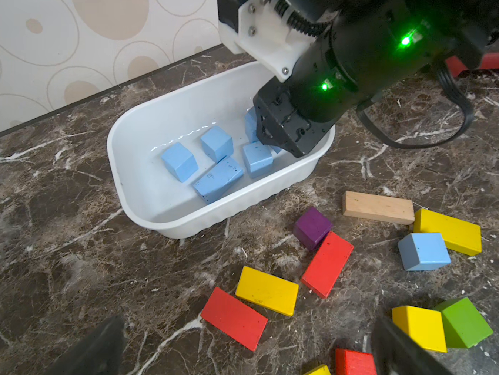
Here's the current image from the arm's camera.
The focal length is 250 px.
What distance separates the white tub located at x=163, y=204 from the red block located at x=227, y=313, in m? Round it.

About 0.15 meters

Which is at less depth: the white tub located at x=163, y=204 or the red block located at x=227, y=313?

The red block

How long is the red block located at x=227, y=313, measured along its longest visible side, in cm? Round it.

About 6 centimeters

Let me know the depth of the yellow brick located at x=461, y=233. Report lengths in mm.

About 268 millimeters

